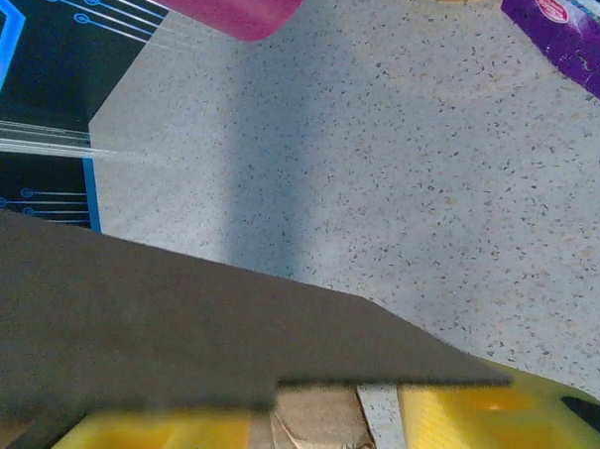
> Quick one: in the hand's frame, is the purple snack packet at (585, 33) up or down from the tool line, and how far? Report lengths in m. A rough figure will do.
0.07 m up
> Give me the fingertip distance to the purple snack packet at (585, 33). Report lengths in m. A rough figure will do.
0.21 m
